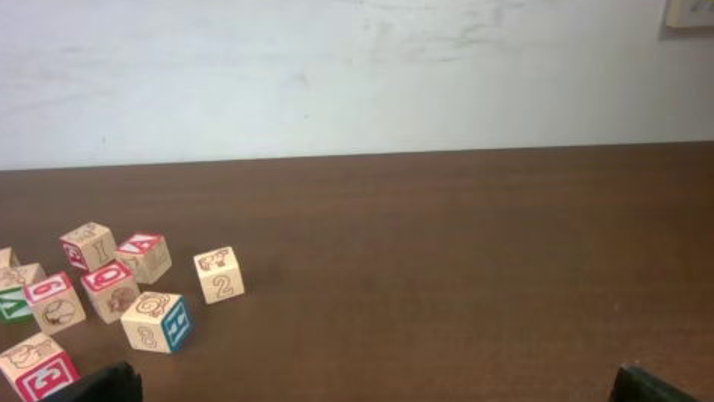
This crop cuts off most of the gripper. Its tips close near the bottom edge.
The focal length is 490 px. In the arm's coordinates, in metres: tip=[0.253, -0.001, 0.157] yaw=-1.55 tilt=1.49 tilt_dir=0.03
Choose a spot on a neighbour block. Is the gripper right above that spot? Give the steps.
Neighbour block: pixel (36, 365)
Going straight down, the gripper lands: below the picture
Gap right in the picture ≈ -0.210 m
Gap up in the picture ≈ 0.140 m
Picture right, in the arm's axes = (cos(yaw), sin(yaw)) = (cos(-1.55), sin(-1.55)) = (0.021, -1.000)
Picture up, in the arm's axes = (-sin(yaw), cos(yaw)) = (1.000, 0.021)
Move = gap right × picture right + gap up × picture up = -0.210 × (0.021, -1.000) + 0.140 × (1.000, 0.021) = (0.136, 0.213) m
New position = tip + move = (0.253, -0.001) + (0.136, 0.213) = (0.389, 0.212) m
Distance to move = √(0.136² + 0.213²) = 0.253 m
Lined up (within 0.02 m)? 0.253 ≥ 0.02, so no
